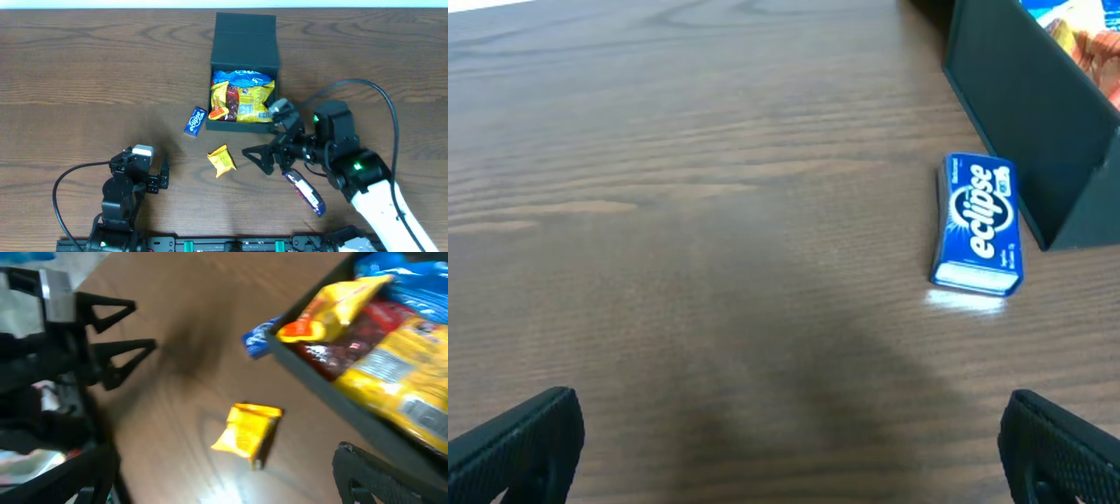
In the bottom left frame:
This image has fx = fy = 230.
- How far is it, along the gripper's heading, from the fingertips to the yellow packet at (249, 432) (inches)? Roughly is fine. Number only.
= 6
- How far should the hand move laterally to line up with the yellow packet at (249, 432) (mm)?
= right 32
